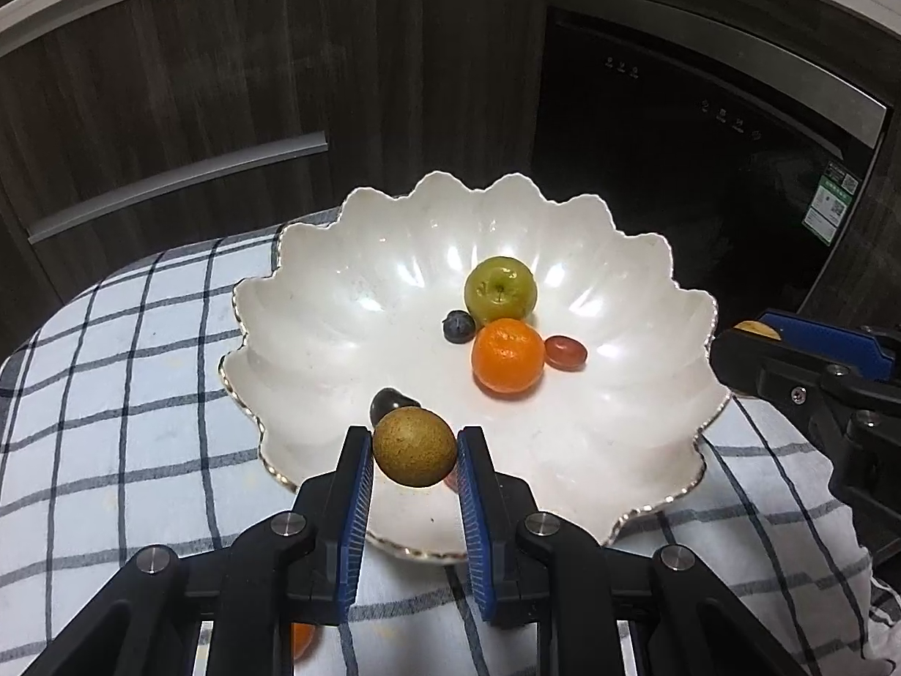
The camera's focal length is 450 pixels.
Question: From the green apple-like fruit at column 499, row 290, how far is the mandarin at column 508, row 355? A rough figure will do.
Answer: 2in

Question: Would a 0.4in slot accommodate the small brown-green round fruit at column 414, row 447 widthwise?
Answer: no

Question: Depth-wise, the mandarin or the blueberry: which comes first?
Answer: the mandarin

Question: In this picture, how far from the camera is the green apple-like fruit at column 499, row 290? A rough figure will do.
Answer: 11in

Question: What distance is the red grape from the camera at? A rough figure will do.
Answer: 11in

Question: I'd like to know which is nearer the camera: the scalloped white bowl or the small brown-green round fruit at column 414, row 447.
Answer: the small brown-green round fruit

